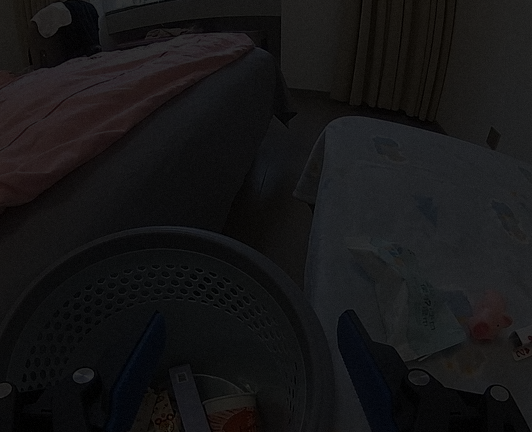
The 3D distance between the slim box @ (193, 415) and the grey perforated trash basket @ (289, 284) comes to 24.3 centimetres.
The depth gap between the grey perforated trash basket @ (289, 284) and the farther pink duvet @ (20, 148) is 7.8 centimetres.
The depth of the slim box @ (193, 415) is 30.6 centimetres.
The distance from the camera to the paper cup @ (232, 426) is 28.7 centimetres.
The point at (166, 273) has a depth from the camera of 27.6 centimetres.
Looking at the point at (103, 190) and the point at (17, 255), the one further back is the point at (103, 190).
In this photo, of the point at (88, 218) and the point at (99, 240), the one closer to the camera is the point at (99, 240).
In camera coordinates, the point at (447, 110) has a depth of 152.5 centimetres.
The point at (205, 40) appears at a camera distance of 79.1 centimetres.
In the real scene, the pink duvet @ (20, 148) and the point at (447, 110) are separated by 197.6 centimetres, point to point.
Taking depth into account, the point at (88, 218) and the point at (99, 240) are 6.2 centimetres apart.
